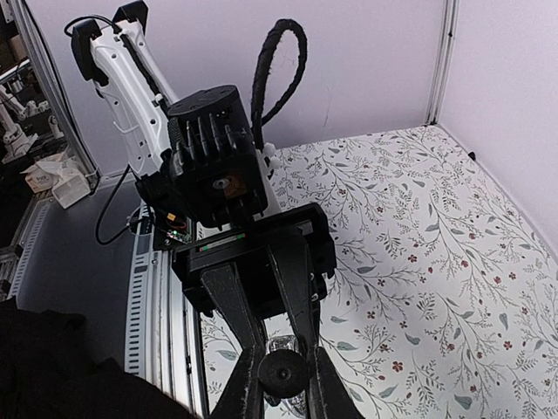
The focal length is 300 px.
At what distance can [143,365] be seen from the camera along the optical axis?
1.279 feet

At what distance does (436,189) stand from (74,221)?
874 millimetres

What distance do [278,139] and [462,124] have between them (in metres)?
0.53

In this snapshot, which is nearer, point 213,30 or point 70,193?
point 213,30

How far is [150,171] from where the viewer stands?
46.7 cm

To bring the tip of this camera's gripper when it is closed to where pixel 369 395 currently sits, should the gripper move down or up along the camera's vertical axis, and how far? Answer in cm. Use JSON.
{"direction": "down", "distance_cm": 20.7}

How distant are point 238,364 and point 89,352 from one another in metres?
0.49

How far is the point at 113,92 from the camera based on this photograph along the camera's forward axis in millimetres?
340

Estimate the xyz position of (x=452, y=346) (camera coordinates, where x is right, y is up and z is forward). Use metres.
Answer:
(0.264, -0.213, 0.370)

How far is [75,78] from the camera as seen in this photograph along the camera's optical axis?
0.54 metres

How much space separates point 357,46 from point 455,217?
0.47m

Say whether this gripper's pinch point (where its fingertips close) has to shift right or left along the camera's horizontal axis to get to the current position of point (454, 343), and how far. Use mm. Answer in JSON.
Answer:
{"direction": "right", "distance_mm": 269}

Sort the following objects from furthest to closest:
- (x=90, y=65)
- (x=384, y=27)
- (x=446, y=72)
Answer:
1. (x=446, y=72)
2. (x=384, y=27)
3. (x=90, y=65)

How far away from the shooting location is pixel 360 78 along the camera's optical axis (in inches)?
28.07

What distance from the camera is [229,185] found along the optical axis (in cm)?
12.3

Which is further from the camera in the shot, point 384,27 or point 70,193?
point 70,193

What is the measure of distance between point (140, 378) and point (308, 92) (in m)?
0.71

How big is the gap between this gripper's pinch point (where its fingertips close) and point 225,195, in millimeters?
72

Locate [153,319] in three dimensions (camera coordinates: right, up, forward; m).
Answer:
(-0.214, -0.188, 0.446)

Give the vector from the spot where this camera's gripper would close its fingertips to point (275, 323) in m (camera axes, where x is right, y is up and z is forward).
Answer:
(-0.008, -0.125, 0.342)

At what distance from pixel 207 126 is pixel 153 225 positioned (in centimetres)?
54.0

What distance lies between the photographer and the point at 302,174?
67.1 centimetres

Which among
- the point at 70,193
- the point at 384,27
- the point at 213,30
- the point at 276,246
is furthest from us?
the point at 70,193

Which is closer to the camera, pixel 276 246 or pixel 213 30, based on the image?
pixel 276 246

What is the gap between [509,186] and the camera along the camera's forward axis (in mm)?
577

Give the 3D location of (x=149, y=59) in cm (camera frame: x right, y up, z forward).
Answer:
(-14.3, 16.2, 27.5)

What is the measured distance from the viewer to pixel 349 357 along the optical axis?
38.6 cm
